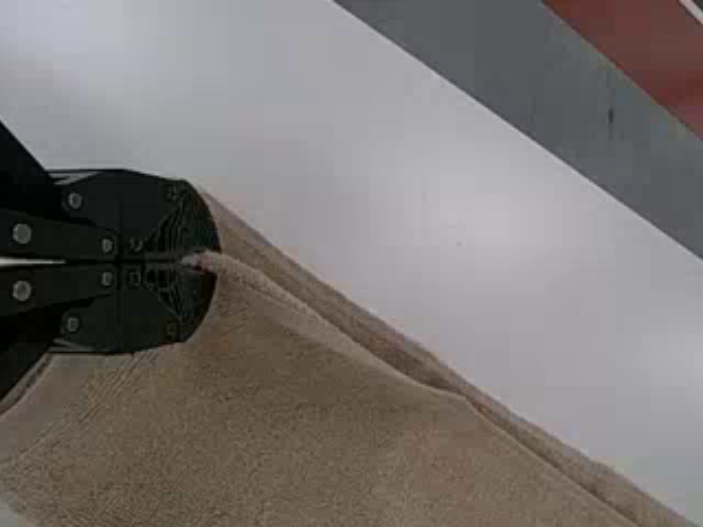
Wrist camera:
Question: From the camera, how far is the surface at <664, 255>? Use inches. Tell me briefly.
Answer: Measured from the camera, the surface at <664, 255> is 18.7 in away.

Question: Tell me the distance from the viewpoint to the surface at <328, 455>. Use inches. Tell me briefly.
Answer: The estimated depth of the surface at <328, 455> from the camera is 10.1 in.

Question: Depth to the surface at <86, 413>, please. Use inches. Tell me briefly.
Answer: The z-distance from the camera to the surface at <86, 413> is 8.5 in.

Question: Quick one: depth of the surface at <625, 251>? Use inches. Tell me briefly.
Answer: The distance from the camera to the surface at <625, 251> is 17.6 in.

Question: How far would I have to move to get from the surface at <625, 251> to the surface at <598, 146> in a straight line? Use inches. Tell me briefly.
Answer: distance from the surface at <625, 251> to the surface at <598, 146> is roughly 64.3 in

Question: What's the depth to the surface at <598, 146>? Use inches. Tell me briefly.
Answer: The surface at <598, 146> has a depth from the camera of 72.4 in.

